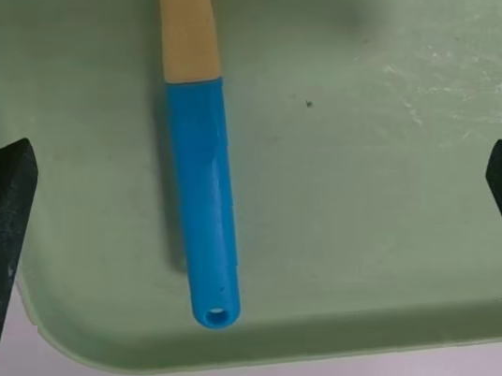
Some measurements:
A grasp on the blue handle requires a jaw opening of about 0.014 metres.
